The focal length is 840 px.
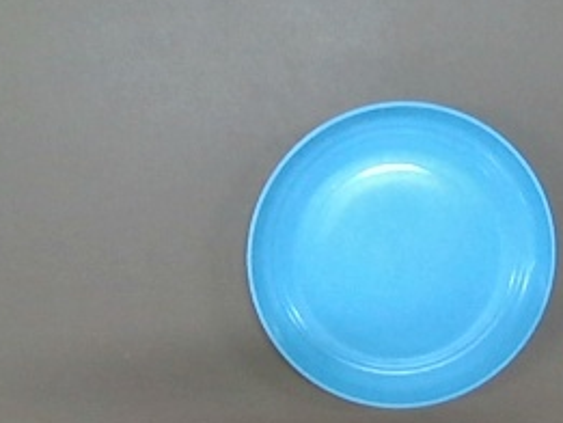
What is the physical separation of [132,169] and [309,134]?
0.122m

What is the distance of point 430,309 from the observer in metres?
0.556

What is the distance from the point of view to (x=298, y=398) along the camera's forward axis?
0.567 meters

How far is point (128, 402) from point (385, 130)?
0.252 metres

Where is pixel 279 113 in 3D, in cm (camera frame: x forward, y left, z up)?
(55.6, 0.1, 6.3)

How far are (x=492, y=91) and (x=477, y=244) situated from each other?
0.327 ft

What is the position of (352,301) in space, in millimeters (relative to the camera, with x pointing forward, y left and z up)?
(556, -47, -60)

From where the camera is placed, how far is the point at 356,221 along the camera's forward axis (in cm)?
55.3

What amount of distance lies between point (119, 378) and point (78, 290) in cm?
6.7

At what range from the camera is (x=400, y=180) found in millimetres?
552

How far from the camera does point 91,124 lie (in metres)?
0.558

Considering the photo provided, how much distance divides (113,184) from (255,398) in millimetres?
173

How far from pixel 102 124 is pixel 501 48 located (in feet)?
0.864

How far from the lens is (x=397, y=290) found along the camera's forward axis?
1.825 ft

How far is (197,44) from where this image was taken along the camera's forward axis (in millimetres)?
554

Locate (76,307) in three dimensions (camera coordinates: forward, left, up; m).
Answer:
(0.565, 0.139, -0.066)

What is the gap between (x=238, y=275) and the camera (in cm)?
56.3

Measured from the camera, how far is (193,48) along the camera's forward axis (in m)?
0.555
